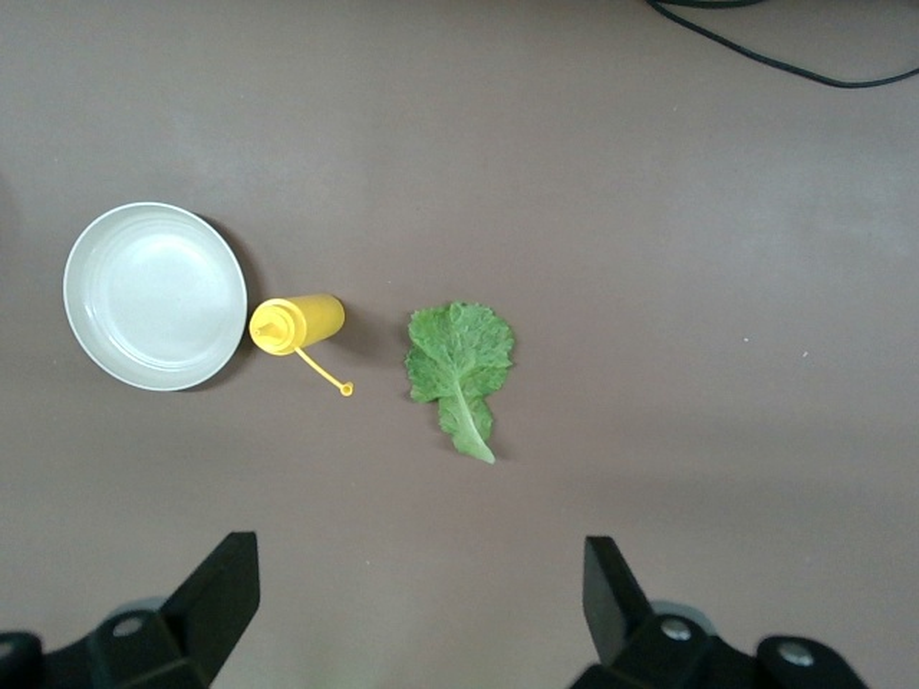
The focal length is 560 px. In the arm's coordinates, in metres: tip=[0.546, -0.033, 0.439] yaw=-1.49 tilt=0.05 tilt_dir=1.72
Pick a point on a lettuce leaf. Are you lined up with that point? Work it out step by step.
Lettuce leaf: at (457, 362)
Spot straight below the gripper: (468, 355)
Error right in the image ≈ -0.012 m
Error up in the image ≈ -0.007 m
Image right, in the arm's axes = (cos(yaw), sin(yaw)) = (cos(-1.49), sin(-1.49)) = (0.081, -0.997)
Image up, in the arm's axes = (-sin(yaw), cos(yaw)) = (0.997, 0.081)
Move = error right · image right + error up · image up = -0.012 · (0.081, -0.997) + (-0.007) · (0.997, 0.081) = (-0.008, 0.011) m
Goal = tip + move = (0.546, -0.033) + (-0.008, 0.011) = (0.538, -0.022) m
Length of the move = √((-0.008)² + 0.011²) = 0.014 m
Lined up (within 0.02 m)? 0.014 < 0.02, so yes
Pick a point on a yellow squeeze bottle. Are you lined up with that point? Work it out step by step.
Yellow squeeze bottle: at (292, 323)
Spot straight below the gripper: (468, 355)
Error right in the image ≈ -0.144 m
Error up in the image ≈ 0.044 m
Image right, in the arm's axes = (cos(yaw), sin(yaw)) = (cos(-1.49), sin(-1.49)) = (0.081, -0.997)
Image up, in the arm's axes = (-sin(yaw), cos(yaw)) = (0.997, 0.081)
Move = error right · image right + error up · image up = -0.144 · (0.081, -0.997) + 0.044 · (0.997, 0.081) = (0.032, 0.147) m
Goal = tip + move = (0.546, -0.033) + (0.032, 0.147) = (0.578, 0.114) m
Length of the move = √(0.032² + 0.147²) = 0.150 m
Lined up (within 0.02 m)? 0.150 ≥ 0.02, so no
